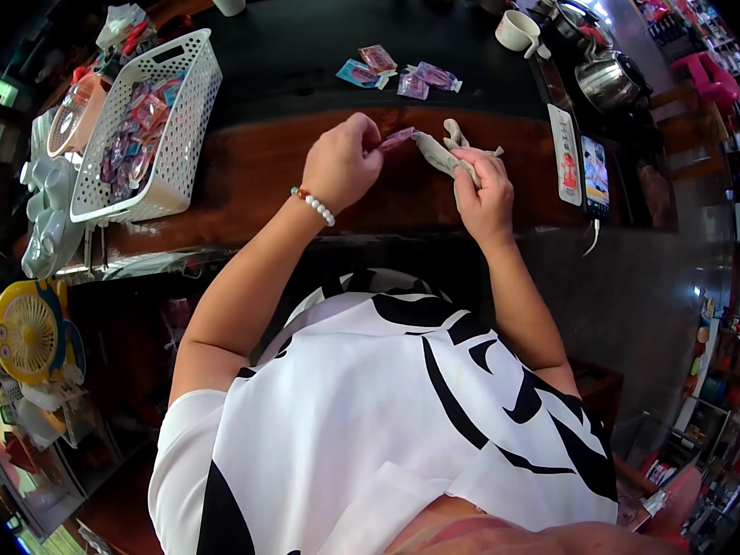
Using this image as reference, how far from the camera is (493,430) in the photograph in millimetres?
183

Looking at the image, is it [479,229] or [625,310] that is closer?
[479,229]

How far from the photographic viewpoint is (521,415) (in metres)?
0.191

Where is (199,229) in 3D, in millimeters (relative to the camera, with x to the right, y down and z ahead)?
(-246, -71, 356)

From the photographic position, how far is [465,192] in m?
0.318

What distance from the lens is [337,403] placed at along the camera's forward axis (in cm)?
19.0

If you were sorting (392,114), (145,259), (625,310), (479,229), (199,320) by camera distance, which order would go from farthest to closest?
(625,310) → (145,259) → (392,114) → (479,229) → (199,320)

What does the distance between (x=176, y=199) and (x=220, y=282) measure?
0.155 metres

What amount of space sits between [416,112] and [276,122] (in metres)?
0.215

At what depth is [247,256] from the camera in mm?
268

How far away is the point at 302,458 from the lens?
153 millimetres

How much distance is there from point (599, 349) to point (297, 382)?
166.8 centimetres

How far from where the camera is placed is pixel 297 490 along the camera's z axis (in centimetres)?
13.4

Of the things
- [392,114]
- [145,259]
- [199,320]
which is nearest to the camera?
[199,320]

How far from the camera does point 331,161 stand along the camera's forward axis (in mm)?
272

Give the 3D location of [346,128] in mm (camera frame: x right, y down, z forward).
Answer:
(-26, -160, 274)

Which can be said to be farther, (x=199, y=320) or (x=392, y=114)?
(x=392, y=114)

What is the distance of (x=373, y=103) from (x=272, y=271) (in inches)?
11.64

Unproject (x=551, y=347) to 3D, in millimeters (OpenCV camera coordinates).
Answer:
(237, 91, 311)

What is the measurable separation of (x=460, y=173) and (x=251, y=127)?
0.328 m

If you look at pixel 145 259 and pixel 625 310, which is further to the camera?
pixel 625 310

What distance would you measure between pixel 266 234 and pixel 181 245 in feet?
0.643

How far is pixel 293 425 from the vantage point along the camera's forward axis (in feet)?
0.570
